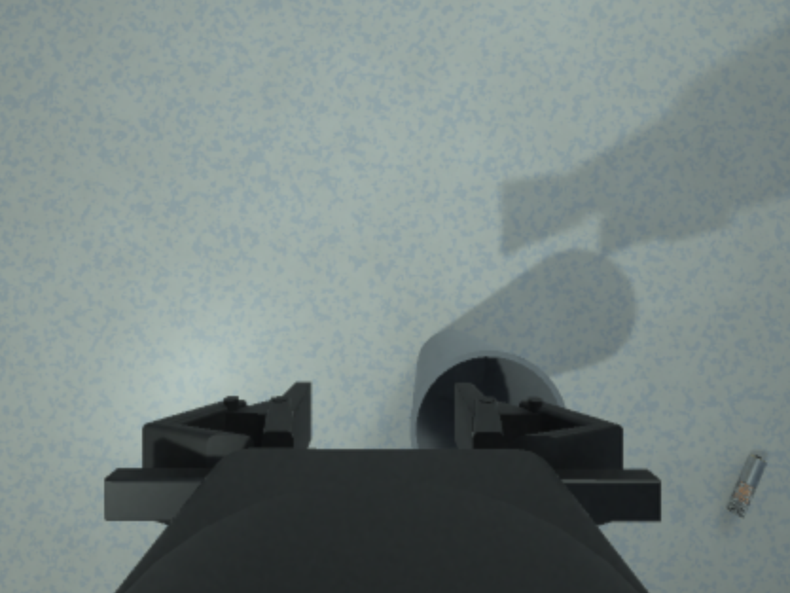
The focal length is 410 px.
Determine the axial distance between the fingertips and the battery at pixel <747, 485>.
14.6cm
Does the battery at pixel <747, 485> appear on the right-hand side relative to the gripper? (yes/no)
yes
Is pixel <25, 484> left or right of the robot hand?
left
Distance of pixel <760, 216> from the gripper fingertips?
33.6cm
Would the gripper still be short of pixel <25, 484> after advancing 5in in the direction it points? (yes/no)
yes
